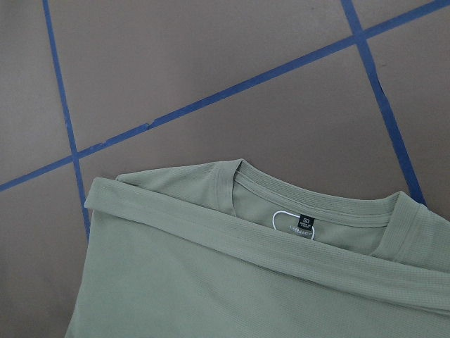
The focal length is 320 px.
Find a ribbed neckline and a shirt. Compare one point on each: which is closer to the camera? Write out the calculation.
Ribbed neckline: pixel (396, 211), depth ≈ 31.0 cm
Shirt: pixel (194, 255), depth ≈ 37.7 cm
Depths: 31.0 < 37.7
Answer: ribbed neckline
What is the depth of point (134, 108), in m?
0.427
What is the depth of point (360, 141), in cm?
32.7
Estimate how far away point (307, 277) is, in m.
0.332
